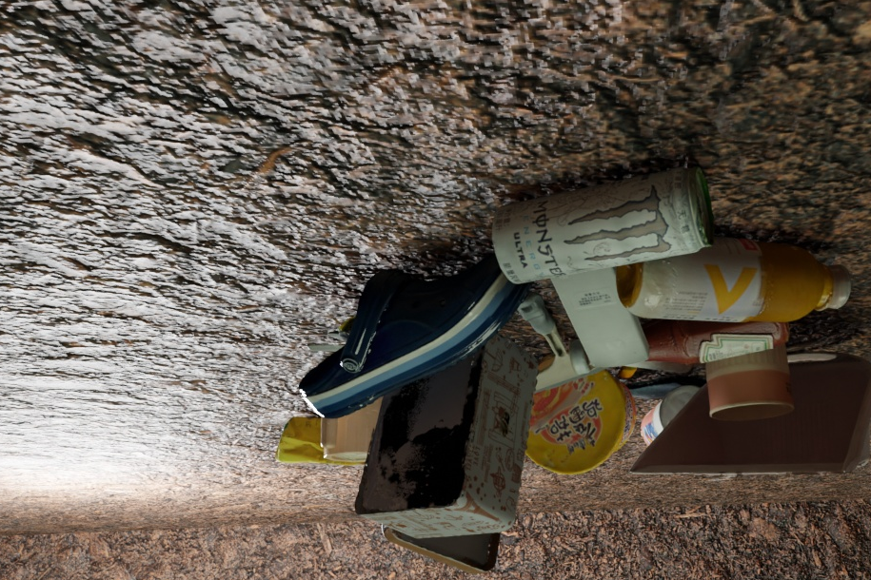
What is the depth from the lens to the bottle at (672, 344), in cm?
83.1
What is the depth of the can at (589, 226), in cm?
60.4
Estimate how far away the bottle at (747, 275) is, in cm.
70.3
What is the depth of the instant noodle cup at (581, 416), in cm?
105.0
